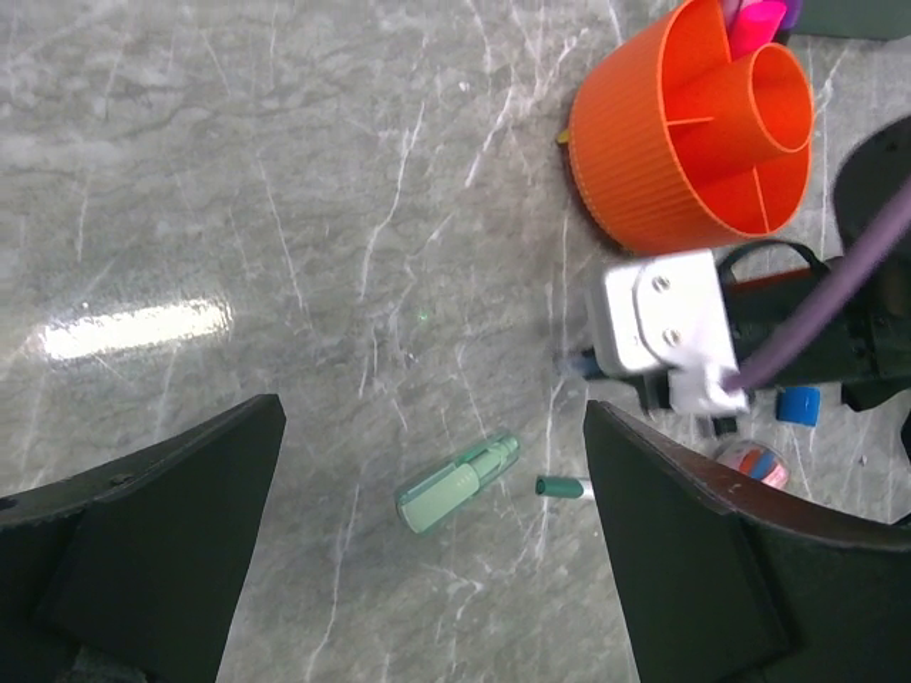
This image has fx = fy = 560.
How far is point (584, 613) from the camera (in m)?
0.376
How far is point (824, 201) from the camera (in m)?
0.524
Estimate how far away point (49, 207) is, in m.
0.259
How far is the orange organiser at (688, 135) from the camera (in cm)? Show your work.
Physical size: about 14.3 cm
Edges: (568, 141), (811, 109)
Size in pixels = sqrt((811 - 568)^2 + (141 - 109)^2) = 245 px
Depth = focal length * physical size / size in pixels = 560 * 14.3 / 245 = 32.7 cm
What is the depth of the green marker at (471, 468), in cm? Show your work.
Physical size: about 8.6 cm
Edges: (403, 520), (515, 436)
Size in pixels = sqrt((515 - 403)^2 + (520 - 436)^2) = 140 px
Depth = focal length * physical size / size in pixels = 560 * 8.6 / 140 = 34.4 cm
